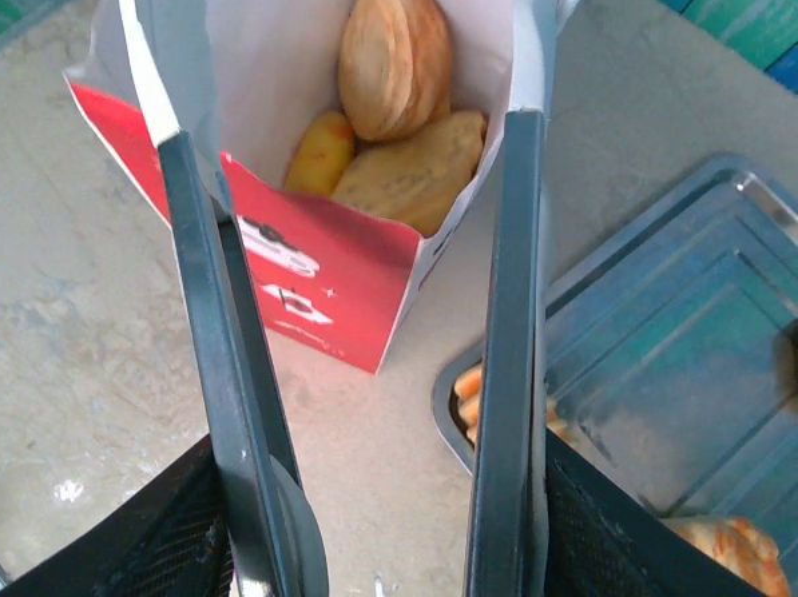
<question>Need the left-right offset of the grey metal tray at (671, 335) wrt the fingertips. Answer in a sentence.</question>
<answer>To line the gripper up with the grey metal tray at (671, 335), it needs to move 8.9 inches to the right.</answer>
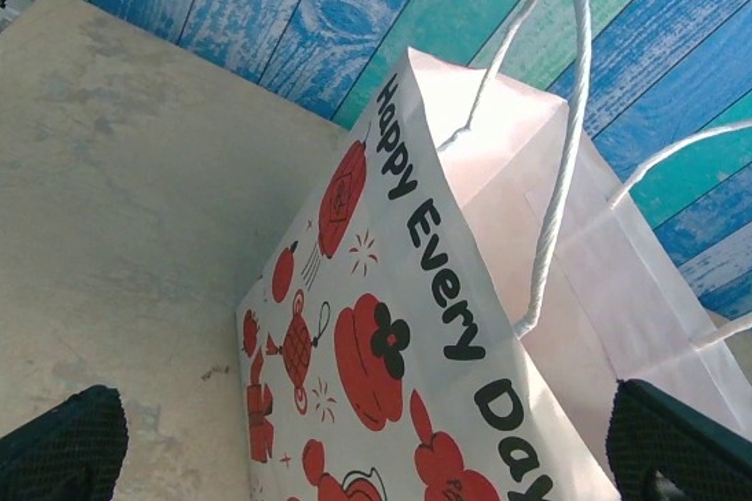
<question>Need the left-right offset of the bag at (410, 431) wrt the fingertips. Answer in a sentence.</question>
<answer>To line the gripper up with the bag at (410, 431), it needs to move 0.7 inches to the right.</answer>
